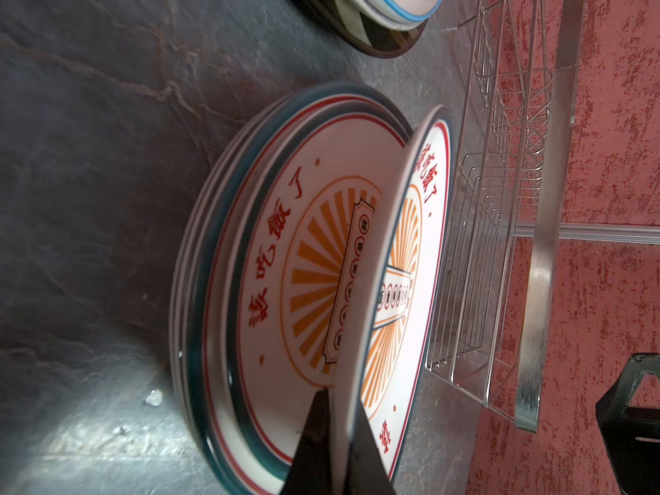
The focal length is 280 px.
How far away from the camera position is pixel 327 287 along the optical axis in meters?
0.14

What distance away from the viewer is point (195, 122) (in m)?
0.11

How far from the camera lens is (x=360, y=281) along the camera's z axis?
7.1cm

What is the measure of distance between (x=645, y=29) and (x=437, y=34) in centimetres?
37.0

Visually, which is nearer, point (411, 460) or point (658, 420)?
point (658, 420)

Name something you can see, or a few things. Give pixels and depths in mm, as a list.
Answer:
- matching sunburst plate [286, 265]: 115 mm

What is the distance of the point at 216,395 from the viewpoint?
0.288 ft

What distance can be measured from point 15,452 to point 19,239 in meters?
0.06

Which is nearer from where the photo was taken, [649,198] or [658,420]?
[658,420]

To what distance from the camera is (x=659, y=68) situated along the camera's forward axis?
0.41 meters

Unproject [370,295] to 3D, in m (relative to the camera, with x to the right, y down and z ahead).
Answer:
(0.010, 0.011, 0.070)

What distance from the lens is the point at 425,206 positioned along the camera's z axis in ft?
0.56

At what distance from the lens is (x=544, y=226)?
0.671 feet

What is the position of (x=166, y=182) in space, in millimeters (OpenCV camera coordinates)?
(-61, -23, 106)

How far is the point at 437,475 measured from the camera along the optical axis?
17.06 inches

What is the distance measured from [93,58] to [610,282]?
3.316 ft

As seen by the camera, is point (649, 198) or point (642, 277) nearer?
point (649, 198)
